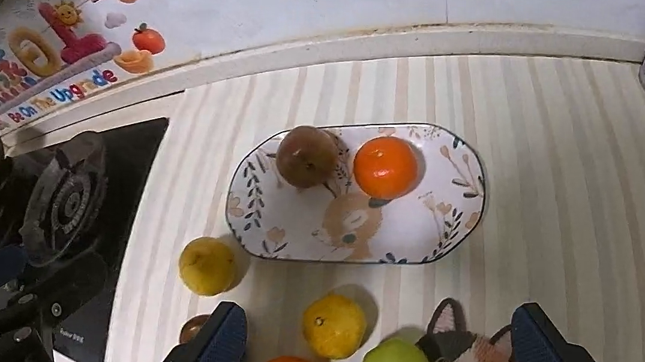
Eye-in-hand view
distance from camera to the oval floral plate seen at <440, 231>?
Somewhere near 36.3 centimetres.
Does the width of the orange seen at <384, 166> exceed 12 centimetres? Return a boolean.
False
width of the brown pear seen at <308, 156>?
My estimate is 6.4 centimetres.
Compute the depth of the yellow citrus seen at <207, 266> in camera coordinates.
Close to 33.7 centimetres.
